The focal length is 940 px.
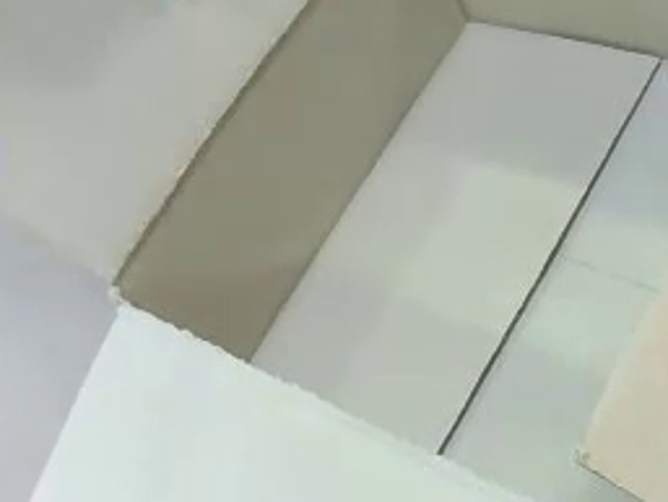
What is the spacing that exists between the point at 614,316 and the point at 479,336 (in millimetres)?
63

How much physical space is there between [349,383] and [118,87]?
0.568 feet

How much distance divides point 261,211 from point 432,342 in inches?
4.07

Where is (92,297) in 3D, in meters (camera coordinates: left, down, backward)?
(0.149, 0.025, -0.569)

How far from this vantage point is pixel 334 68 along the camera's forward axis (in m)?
0.461

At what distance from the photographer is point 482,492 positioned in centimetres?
28.6

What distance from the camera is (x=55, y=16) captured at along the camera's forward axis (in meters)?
0.393

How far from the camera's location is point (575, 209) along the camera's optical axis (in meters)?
0.435

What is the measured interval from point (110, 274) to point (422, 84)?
0.209 meters

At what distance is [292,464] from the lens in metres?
0.327

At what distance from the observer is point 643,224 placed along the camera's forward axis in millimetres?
415

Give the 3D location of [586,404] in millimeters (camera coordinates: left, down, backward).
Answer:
(-106, 64, -384)

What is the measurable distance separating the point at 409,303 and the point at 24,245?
0.308 metres

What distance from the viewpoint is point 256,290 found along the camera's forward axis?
0.469 m

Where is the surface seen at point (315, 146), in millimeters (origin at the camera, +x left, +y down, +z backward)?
(10, -52, -471)

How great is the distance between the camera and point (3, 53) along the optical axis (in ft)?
1.265

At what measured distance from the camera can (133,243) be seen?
1.333ft

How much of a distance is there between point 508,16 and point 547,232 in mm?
141
